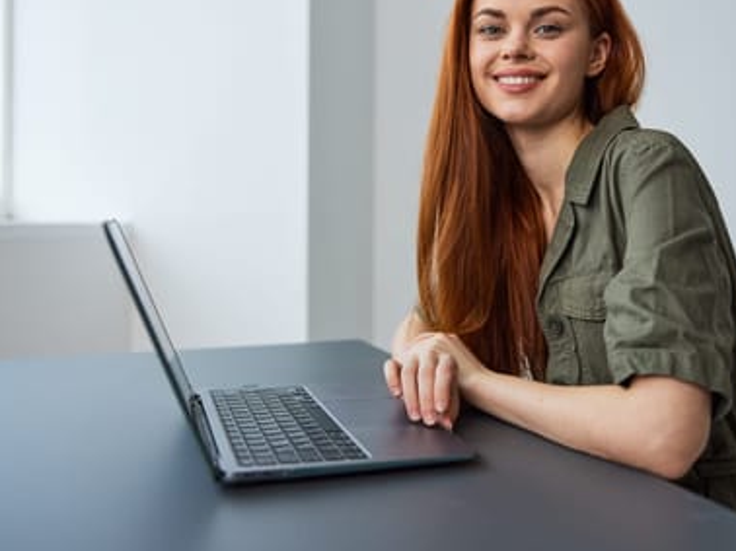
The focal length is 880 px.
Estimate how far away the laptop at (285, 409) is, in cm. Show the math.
Edge pixels: (112, 255), (474, 458)
True span ≈ 37.4 cm
Span in pixels = √((474 − 112)² + (458 − 255)²) = 415 px
Distance from the camera = focal length × true span / span in pixels = 880 × 37.4 / 415 = 79.3 cm
